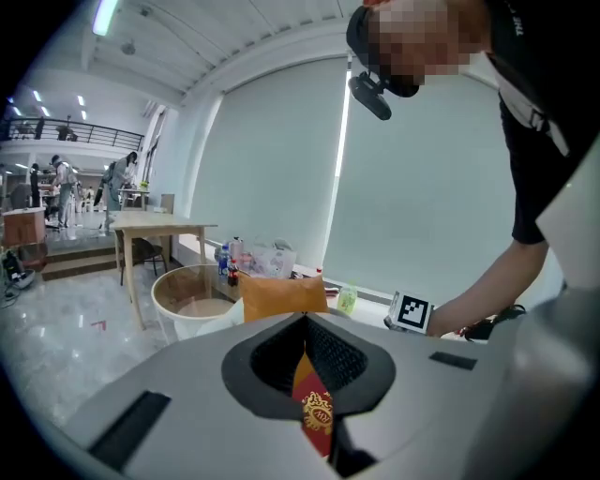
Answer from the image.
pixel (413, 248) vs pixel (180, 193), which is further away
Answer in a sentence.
Of pixel (413, 248) and pixel (180, 193), the one sitting further away is pixel (180, 193).
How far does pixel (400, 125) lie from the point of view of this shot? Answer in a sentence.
The distance between the camera and pixel (400, 125) comes out to 64.2 cm.
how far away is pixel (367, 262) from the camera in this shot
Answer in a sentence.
The depth of pixel (367, 262) is 86.0 cm.
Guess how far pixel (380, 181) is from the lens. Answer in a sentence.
Pixel (380, 181) lies at roughly 75.9 cm from the camera.
